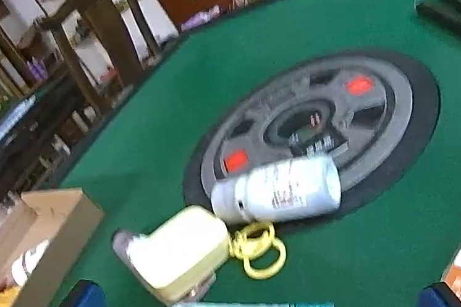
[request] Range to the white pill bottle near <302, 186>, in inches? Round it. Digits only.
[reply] 9
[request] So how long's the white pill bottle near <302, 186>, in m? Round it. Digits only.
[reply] 0.08
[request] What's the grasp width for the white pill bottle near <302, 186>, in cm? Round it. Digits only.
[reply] 4
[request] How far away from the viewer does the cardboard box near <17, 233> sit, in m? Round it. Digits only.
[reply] 0.45
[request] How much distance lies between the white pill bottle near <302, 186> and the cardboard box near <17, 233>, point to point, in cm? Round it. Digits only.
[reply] 45
